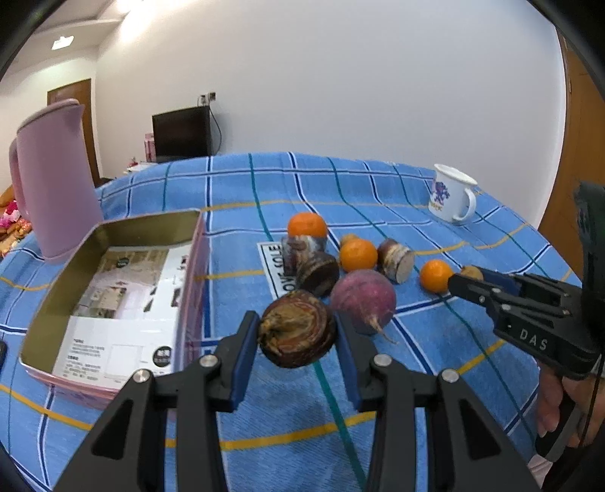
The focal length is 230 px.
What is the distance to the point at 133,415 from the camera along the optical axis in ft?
0.144

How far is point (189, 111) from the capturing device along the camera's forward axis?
1.401 metres

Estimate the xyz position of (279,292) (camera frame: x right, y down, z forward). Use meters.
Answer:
(-0.015, 0.031, 0.210)

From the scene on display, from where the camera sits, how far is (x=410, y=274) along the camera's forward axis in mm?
233

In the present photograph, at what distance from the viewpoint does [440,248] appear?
290 millimetres

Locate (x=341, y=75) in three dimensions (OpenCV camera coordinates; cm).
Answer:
(27.0, -108.8, 103.1)

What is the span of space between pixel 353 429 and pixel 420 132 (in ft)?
4.604

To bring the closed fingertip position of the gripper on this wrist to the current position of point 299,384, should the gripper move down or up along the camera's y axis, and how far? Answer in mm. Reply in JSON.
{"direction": "down", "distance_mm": 50}

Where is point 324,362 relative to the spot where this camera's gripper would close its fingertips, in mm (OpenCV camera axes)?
(21, 40, 24)

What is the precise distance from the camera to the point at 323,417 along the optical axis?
11.9 cm

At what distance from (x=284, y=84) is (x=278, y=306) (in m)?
1.586

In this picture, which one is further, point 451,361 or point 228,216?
point 228,216

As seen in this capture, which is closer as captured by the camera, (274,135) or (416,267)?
(416,267)

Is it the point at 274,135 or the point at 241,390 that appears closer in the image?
the point at 241,390

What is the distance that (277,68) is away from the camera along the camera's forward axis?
1137 millimetres

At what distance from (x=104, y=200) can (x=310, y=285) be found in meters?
0.425

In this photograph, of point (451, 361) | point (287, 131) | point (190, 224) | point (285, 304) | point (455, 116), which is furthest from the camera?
point (287, 131)

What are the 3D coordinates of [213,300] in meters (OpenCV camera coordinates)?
(-0.075, 0.037, 0.197)

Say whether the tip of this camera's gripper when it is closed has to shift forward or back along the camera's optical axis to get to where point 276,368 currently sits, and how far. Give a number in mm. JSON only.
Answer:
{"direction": "forward", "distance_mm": 19}

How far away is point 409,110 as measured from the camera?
3.253 ft

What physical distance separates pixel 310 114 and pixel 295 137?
19.4 cm

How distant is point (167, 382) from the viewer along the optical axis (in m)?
0.066

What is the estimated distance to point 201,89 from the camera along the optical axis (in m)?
1.411

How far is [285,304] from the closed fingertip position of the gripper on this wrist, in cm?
2.4

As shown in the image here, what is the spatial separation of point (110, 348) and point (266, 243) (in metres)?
0.202

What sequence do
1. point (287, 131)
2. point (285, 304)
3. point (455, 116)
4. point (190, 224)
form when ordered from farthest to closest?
point (287, 131)
point (455, 116)
point (190, 224)
point (285, 304)

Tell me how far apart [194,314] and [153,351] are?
0.158ft
